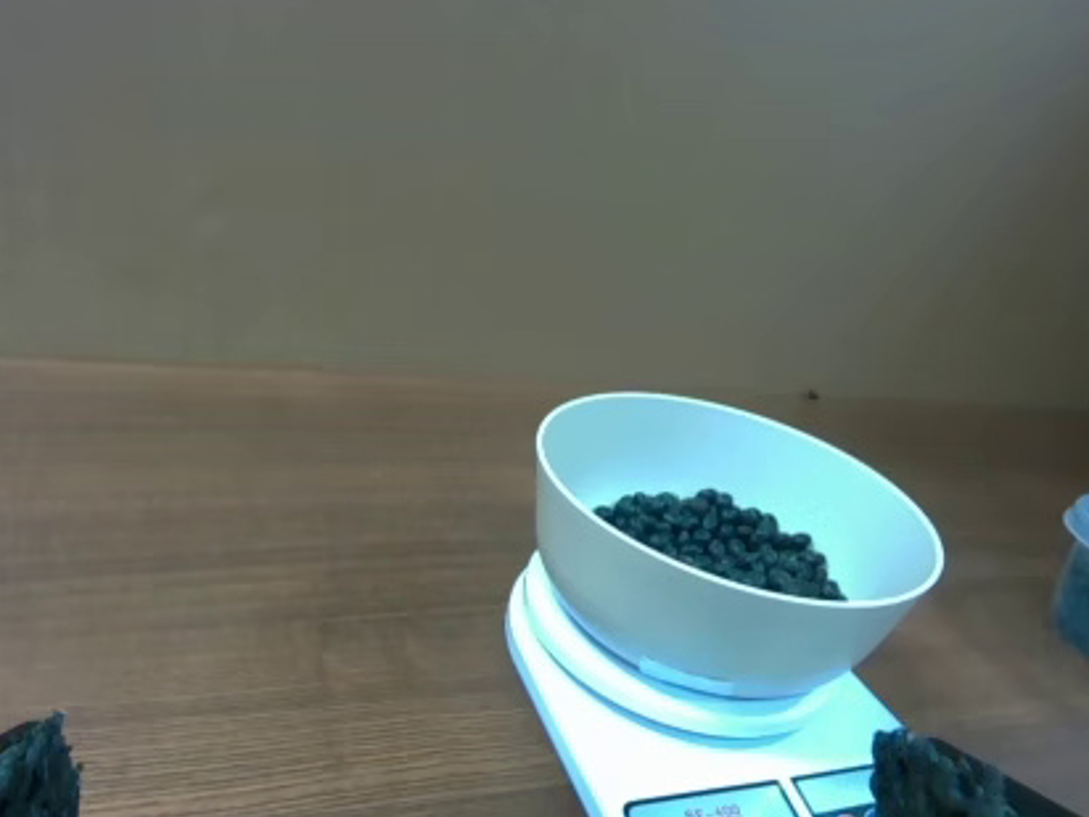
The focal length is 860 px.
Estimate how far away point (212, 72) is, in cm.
51.3
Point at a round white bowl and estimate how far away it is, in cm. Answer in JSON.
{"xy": [722, 638], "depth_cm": 29.4}
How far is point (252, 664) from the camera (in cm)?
35.4
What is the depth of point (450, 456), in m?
0.547
